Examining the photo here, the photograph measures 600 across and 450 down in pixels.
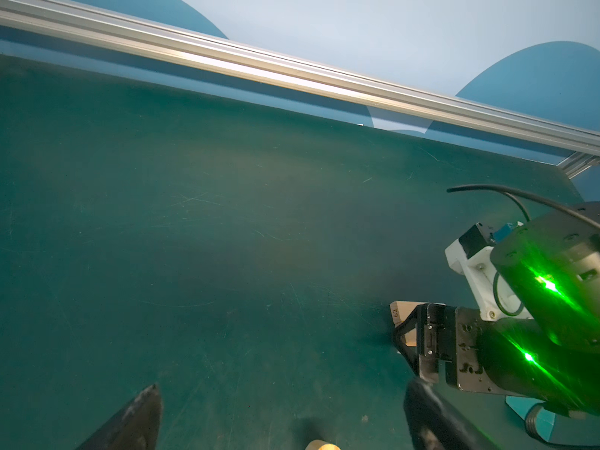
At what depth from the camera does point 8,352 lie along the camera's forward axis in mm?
192

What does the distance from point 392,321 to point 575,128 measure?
59.1 cm

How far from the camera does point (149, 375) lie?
0.215m

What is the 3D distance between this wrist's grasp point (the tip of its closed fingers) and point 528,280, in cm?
15.9

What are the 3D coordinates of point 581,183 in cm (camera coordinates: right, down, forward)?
(66.4, -9.0, 66.0)

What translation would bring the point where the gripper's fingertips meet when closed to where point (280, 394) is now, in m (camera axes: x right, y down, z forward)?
(-0.012, 0.103, 0.152)

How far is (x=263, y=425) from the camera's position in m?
0.225

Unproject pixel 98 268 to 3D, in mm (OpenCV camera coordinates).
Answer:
(-212, 43, 246)

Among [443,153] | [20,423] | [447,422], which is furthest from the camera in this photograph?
[443,153]

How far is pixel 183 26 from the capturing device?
1.184 feet

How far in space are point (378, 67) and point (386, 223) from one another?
24.3 centimetres

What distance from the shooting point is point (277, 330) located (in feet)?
0.891

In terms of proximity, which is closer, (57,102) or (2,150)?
(2,150)

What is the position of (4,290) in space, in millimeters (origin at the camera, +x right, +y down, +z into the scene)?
(-279, 57, 212)

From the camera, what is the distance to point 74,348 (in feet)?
0.680

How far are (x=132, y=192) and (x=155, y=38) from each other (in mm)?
191

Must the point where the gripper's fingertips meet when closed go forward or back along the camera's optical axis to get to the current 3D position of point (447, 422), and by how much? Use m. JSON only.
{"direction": "back", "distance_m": 0.020}

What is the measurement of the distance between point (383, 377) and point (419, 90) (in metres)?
0.430

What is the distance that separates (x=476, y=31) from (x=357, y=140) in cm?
21.5

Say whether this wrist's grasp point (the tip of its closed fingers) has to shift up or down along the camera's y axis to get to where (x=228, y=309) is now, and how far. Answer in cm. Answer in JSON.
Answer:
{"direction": "down", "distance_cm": 3.0}

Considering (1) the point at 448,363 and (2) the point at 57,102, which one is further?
(2) the point at 57,102

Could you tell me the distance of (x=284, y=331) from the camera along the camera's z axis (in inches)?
10.79

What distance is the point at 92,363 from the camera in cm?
20.6

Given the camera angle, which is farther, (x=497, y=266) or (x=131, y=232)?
(x=131, y=232)

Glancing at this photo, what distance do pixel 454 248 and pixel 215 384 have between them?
274 millimetres

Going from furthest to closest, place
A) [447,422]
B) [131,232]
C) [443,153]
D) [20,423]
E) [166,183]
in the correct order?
1. [443,153]
2. [166,183]
3. [131,232]
4. [20,423]
5. [447,422]

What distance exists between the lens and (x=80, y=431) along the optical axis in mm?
182
